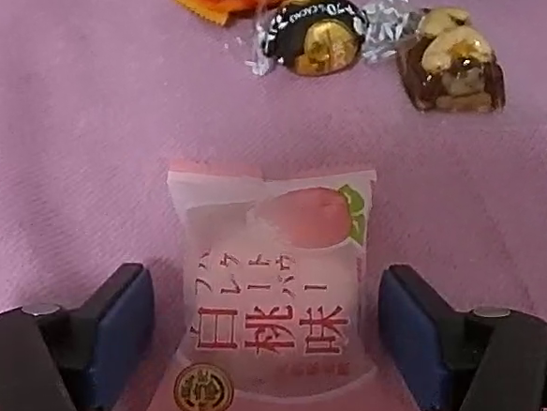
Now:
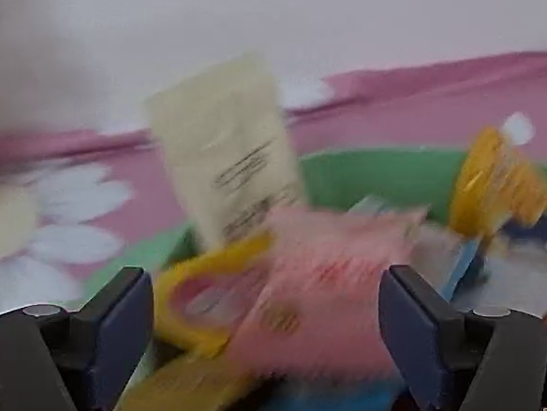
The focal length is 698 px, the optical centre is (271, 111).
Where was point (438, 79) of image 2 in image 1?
out of view
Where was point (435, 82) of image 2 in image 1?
out of view
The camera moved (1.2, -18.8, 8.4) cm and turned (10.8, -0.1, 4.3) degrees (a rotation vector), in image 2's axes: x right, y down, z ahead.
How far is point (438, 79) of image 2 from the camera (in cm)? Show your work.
In image 1: out of view, so can't triangulate
Estimated depth ≈ 51.3 cm
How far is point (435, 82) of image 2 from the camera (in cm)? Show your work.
In image 1: out of view, so can't triangulate
Estimated depth ≈ 51.2 cm
